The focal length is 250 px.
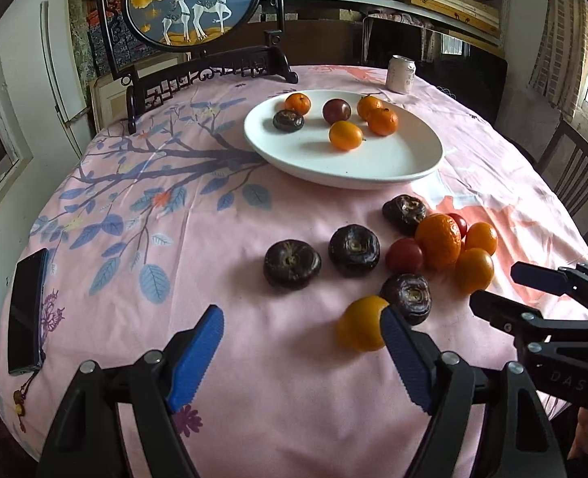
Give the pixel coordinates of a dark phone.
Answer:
(26, 313)

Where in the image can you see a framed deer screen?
[195, 20]

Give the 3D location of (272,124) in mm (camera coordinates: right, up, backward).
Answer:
(-31, 160, -324)

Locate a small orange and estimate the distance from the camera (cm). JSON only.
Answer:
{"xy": [360, 322], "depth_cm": 13.6}

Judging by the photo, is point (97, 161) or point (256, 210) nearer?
point (256, 210)

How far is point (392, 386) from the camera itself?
0.133 metres

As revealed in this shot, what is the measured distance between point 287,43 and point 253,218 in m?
1.162

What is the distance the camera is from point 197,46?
1.284 feet

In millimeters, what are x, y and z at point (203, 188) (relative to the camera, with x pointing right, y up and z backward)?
(-101, 56, -260)

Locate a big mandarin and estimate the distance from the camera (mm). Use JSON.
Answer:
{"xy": [439, 239], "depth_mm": 168}

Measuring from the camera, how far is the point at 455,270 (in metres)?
0.176

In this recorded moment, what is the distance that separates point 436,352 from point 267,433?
111 mm

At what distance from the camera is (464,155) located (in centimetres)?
30.6

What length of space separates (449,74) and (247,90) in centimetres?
209.1

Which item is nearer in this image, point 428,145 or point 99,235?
point 99,235

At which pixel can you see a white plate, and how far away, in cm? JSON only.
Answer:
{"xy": [382, 166], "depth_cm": 27.1}

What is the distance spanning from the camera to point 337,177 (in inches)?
8.35

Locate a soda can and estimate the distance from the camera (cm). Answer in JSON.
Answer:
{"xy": [400, 74], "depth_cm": 44.2}

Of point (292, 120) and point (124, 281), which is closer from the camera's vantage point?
point (124, 281)

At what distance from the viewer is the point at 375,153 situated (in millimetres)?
288

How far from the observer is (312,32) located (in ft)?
2.918

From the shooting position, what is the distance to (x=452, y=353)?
67 millimetres

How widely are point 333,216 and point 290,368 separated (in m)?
0.141
